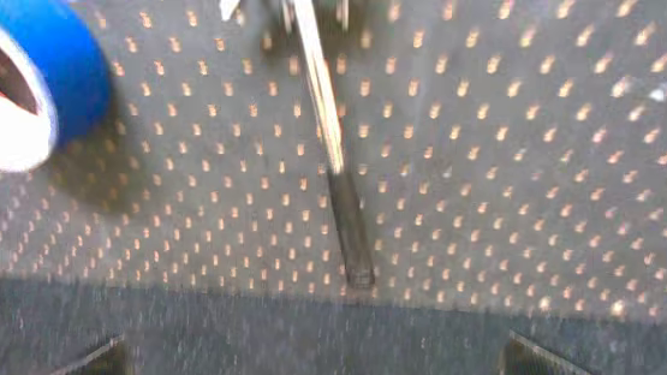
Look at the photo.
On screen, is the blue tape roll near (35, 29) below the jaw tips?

no

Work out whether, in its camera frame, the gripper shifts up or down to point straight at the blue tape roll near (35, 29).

up

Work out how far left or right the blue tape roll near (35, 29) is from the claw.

left by 13.4 centimeters

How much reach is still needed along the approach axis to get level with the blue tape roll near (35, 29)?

12.9 centimeters

